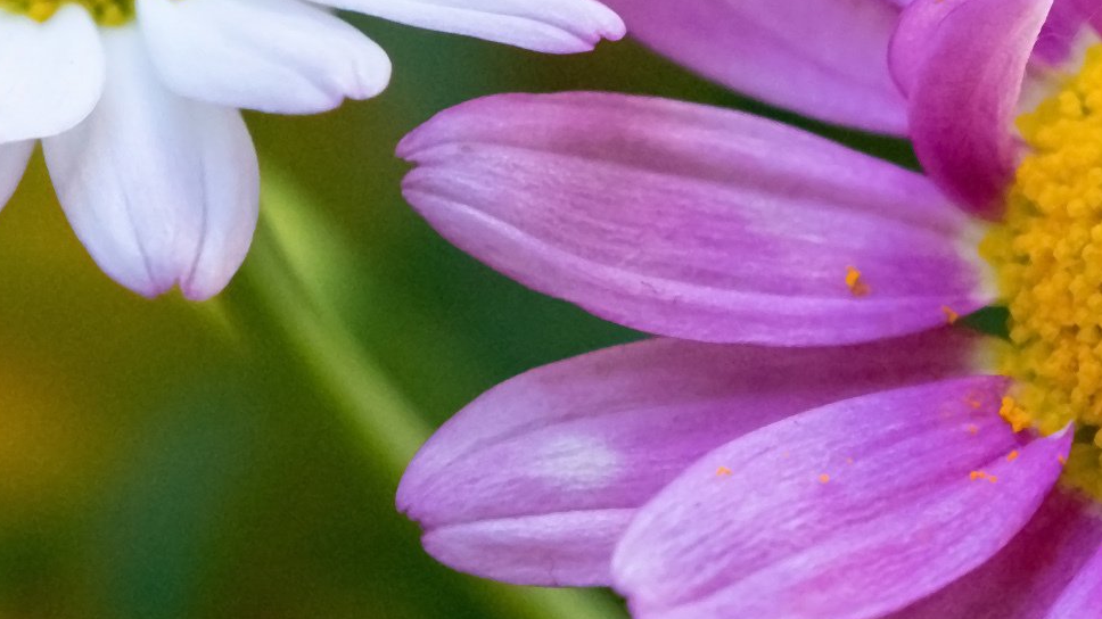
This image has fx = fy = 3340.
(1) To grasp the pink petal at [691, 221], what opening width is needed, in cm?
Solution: 0.6 centimetres
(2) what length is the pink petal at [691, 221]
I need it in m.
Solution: 0.015 metres
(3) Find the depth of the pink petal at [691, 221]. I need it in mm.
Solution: 86 millimetres
